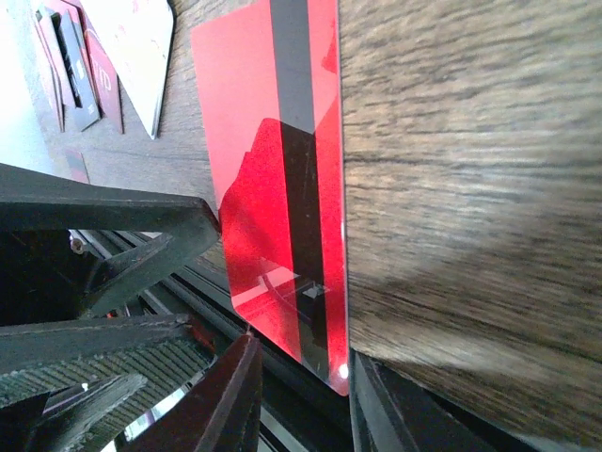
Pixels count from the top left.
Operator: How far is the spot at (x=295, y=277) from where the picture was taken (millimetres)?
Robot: 89
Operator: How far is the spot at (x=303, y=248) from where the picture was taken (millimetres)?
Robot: 83
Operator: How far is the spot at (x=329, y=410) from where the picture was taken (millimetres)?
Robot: 114
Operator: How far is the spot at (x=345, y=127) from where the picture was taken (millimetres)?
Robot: 64
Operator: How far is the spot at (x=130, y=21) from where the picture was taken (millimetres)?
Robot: 123
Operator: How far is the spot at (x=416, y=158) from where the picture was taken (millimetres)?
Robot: 55
